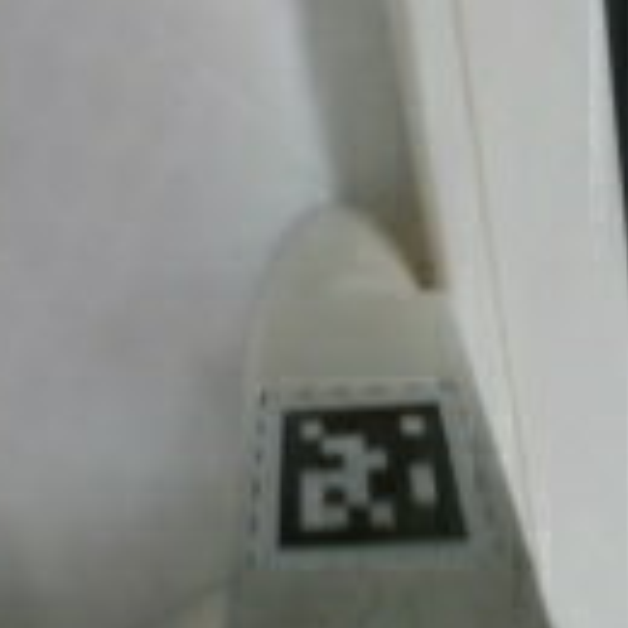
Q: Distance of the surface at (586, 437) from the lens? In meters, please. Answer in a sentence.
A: From where the picture was taken, the surface at (586, 437) is about 0.126 m away.
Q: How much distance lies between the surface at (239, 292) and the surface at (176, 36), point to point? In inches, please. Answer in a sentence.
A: The surface at (176, 36) lies at a distance from the surface at (239, 292) of about 1.1 in.
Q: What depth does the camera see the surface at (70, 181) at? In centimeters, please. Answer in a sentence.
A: Seen from the camera, the surface at (70, 181) lies at a depth of 13.8 cm.
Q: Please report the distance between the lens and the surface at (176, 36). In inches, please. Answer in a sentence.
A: In this image, the depth of the surface at (176, 36) is roughly 5.3 in.
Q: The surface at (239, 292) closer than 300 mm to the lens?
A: yes
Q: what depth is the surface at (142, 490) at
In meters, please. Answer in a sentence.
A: Relative to the camera, the surface at (142, 490) sits at a depth of 0.150 m.
